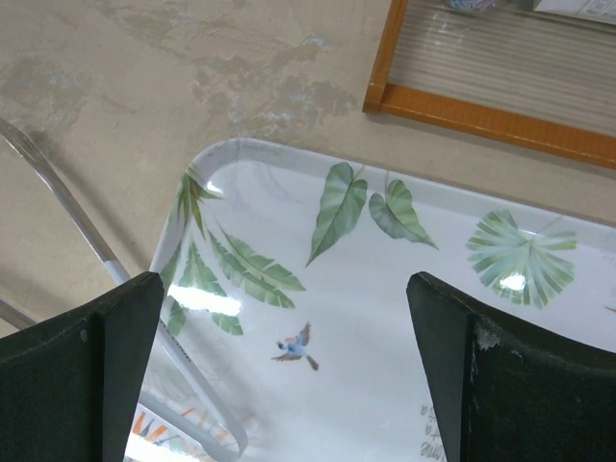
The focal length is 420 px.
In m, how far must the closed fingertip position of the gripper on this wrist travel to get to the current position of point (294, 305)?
0.14

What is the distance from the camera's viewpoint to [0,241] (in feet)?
0.99

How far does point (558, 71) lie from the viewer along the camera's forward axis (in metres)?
0.31

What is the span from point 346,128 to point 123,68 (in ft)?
0.60

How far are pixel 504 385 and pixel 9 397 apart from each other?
92 mm

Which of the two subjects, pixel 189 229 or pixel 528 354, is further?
pixel 189 229

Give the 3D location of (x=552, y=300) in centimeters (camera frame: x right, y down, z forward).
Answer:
(16.2, 4.6, 28.0)

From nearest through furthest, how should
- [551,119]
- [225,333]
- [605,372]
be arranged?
[605,372] < [225,333] < [551,119]

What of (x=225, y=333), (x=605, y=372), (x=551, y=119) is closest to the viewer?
(x=605, y=372)

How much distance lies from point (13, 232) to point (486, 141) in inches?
14.08

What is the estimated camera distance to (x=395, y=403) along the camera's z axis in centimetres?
27.0

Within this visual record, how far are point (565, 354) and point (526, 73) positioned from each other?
0.961 feet

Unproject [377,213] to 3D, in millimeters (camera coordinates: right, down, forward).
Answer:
(48, -12, 294)

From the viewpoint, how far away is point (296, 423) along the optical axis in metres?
0.27

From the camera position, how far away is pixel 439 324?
0.12m

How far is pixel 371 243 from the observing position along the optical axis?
0.29 metres

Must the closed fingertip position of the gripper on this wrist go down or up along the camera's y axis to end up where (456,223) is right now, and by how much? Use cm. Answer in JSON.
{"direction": "up", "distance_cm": 2.3}

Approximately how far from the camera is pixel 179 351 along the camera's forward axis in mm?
280

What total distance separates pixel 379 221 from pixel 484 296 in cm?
8.5

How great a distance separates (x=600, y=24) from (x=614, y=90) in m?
0.05

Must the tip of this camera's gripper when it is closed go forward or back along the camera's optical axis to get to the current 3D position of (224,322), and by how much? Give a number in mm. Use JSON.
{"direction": "forward", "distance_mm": 134}

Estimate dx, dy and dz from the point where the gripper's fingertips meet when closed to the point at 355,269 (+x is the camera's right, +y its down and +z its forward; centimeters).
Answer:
(4.1, 0.9, 13.8)

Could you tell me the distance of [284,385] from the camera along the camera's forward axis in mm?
274

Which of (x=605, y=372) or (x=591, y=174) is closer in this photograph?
(x=605, y=372)

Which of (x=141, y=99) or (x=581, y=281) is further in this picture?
(x=141, y=99)

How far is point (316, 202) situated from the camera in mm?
297

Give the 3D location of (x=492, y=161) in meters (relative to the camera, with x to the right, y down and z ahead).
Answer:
(0.132, -0.050, 0.304)
